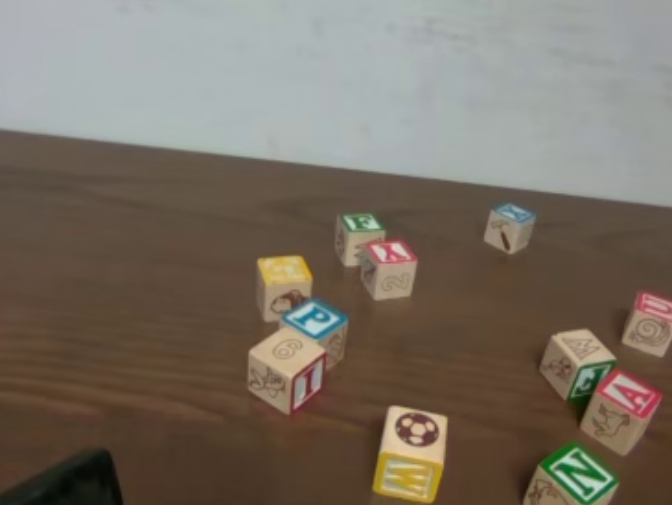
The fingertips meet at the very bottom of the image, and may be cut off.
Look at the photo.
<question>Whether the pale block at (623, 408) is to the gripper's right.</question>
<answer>yes</answer>
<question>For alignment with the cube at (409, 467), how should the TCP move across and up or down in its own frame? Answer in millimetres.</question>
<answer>To center the cube at (409, 467) on the tool axis, the gripper moves 4mm right and 129mm down.</answer>
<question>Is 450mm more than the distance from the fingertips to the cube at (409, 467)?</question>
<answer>yes</answer>
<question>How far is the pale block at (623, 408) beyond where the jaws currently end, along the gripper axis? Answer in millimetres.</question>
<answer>The approach depth from the fingertips to the pale block at (623, 408) is about 186mm.</answer>
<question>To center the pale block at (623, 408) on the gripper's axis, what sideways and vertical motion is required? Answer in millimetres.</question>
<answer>Aligning the claw with the pale block at (623, 408) in the tool frame takes 119mm right and 136mm down.</answer>
